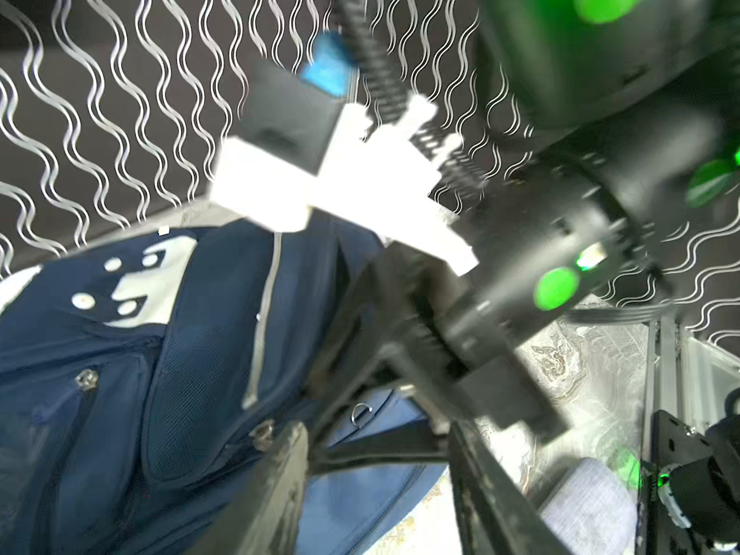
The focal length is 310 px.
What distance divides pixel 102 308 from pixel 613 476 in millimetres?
554

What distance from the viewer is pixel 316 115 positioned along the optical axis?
90 millimetres

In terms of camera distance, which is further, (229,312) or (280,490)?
(229,312)

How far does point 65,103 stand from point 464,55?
573 mm

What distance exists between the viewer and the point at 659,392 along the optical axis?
43.1 centimetres

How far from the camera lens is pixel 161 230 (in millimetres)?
404

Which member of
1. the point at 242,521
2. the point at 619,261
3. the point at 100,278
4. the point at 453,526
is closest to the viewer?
the point at 242,521

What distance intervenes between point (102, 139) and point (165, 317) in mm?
280

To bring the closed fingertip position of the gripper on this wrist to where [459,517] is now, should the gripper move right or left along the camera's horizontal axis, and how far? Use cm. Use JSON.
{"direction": "right", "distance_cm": 2.1}

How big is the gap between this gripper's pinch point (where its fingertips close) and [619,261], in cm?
11.8

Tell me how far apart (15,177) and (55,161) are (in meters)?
0.040

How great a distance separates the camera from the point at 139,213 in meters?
0.506

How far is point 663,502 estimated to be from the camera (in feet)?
1.064

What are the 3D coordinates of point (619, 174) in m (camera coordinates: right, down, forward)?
(0.096, -0.037, 0.114)

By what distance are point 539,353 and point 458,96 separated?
17.46 inches

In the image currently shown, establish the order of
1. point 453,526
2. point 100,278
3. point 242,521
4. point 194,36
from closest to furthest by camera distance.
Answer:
point 242,521 → point 453,526 → point 100,278 → point 194,36

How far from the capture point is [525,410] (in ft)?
0.406

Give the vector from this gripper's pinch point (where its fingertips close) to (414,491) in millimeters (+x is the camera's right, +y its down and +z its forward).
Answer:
(28, 94, 126)

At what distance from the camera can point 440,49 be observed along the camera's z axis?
0.543 meters

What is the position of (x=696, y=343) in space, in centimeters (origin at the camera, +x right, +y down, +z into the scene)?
(55.0, 10.3, 50.1)

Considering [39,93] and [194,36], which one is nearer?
[39,93]

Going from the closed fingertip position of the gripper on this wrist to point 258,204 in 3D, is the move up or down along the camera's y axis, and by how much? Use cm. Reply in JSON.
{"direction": "up", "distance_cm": 6.9}

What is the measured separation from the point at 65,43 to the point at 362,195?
0.483 m

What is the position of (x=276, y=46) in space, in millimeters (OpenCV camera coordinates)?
(-164, -383, 544)

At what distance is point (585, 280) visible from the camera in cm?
12.8

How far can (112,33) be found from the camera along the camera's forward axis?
1.254ft

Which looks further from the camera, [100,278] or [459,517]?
[100,278]
